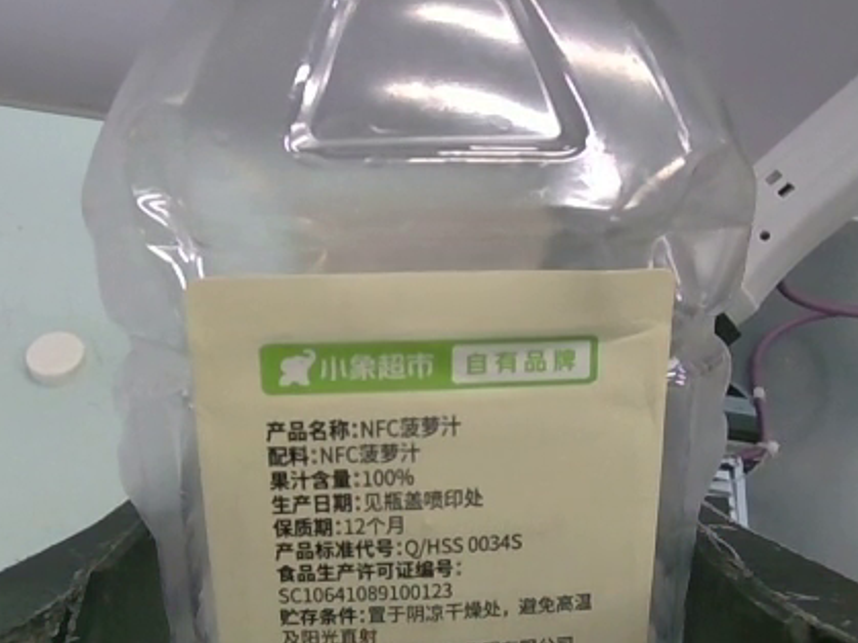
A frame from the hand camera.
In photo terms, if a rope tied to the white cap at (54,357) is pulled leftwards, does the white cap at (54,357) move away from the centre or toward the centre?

away from the centre

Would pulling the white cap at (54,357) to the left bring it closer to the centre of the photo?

no

